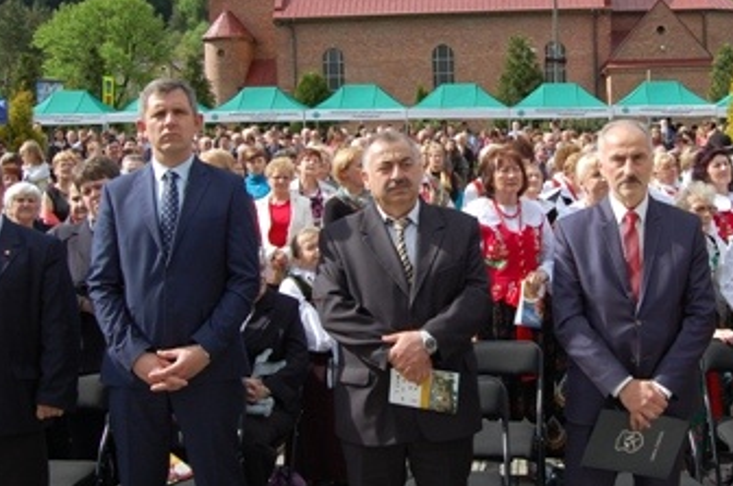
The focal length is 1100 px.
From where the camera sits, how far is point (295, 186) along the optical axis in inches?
368

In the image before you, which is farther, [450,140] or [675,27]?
[675,27]

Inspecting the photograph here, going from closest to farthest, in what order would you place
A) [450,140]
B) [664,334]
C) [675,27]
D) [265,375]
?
[664,334]
[265,375]
[450,140]
[675,27]

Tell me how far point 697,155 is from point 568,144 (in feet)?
5.06

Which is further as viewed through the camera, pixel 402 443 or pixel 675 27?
pixel 675 27

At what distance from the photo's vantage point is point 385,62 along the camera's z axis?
5884cm

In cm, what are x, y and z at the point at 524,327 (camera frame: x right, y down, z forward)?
(101, 54, 700)

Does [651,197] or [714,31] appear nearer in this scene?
[651,197]

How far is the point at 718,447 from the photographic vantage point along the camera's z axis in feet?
19.0

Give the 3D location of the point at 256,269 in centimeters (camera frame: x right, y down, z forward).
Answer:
(-45, 11, 465)

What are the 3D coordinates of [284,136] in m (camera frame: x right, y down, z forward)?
(-2.11, -2.79, 29.00)

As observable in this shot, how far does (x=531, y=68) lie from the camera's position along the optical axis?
50.3 metres

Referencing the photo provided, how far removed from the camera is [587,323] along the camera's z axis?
4300 mm

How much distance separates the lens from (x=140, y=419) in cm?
463

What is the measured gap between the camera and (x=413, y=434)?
4348 millimetres

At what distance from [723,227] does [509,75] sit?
43729 millimetres

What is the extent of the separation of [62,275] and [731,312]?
3.67 m

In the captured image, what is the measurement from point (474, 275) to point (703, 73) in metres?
55.2

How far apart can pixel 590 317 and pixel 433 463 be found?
85 centimetres

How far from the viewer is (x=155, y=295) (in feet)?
14.8

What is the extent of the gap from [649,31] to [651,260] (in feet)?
180

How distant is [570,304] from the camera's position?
4.34 m

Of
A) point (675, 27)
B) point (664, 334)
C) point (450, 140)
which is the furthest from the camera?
point (675, 27)
